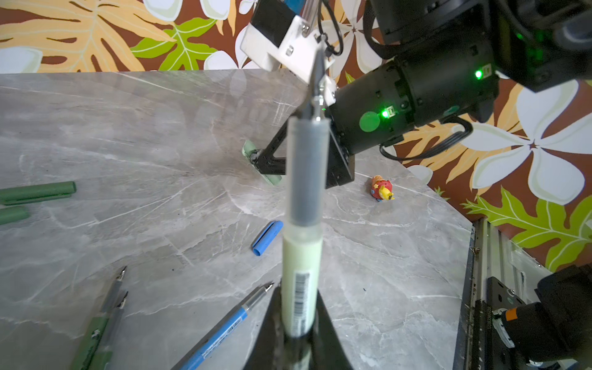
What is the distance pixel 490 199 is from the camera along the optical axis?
53.6 centimetres

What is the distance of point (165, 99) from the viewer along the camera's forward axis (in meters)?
0.401

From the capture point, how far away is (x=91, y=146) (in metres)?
0.286

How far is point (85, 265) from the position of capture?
0.674 feet

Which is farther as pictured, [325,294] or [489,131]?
[489,131]

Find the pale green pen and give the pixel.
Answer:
[302, 224]

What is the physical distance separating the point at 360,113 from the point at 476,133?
52.4 cm

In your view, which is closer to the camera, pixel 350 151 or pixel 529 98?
pixel 350 151

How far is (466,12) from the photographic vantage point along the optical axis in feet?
0.421

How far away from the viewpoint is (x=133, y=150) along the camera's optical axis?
30.6 centimetres

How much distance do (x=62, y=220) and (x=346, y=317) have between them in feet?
1.114

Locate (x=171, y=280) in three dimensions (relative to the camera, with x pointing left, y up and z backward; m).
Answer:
(0.133, -0.098, -0.224)

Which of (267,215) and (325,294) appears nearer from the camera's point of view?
(325,294)

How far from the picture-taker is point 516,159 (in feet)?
1.566

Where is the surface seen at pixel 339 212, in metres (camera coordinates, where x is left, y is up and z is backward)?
(-0.082, -0.050, -0.379)

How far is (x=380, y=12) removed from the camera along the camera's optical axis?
138 millimetres

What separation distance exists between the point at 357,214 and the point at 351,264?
10.1cm

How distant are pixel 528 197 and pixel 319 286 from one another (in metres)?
0.564
